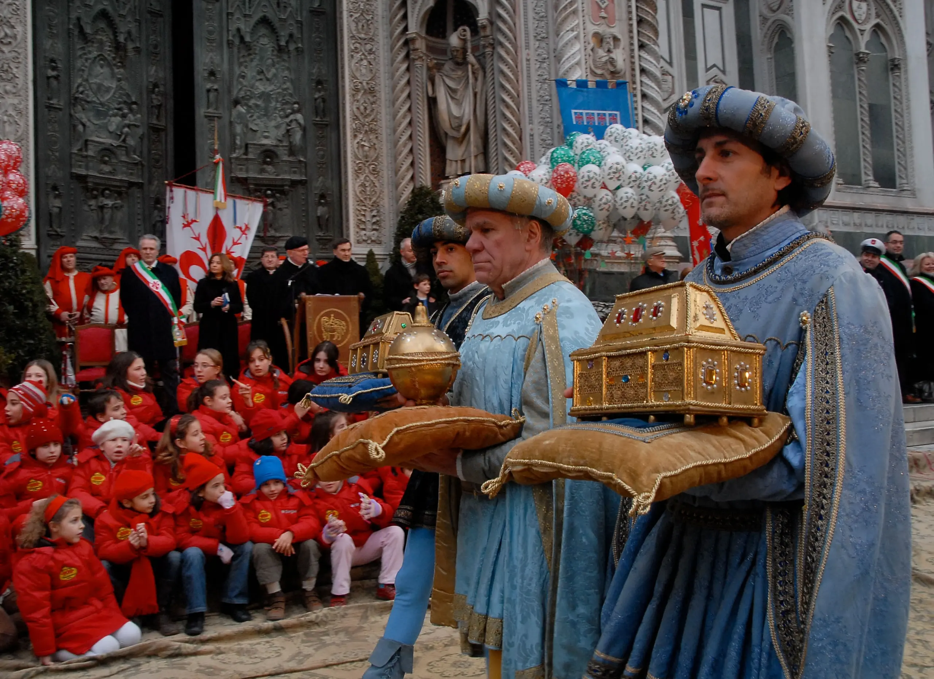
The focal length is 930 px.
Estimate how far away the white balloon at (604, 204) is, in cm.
850.8
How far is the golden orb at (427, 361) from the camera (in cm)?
278.5
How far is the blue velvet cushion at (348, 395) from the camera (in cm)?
311.9
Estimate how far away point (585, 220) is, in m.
8.406
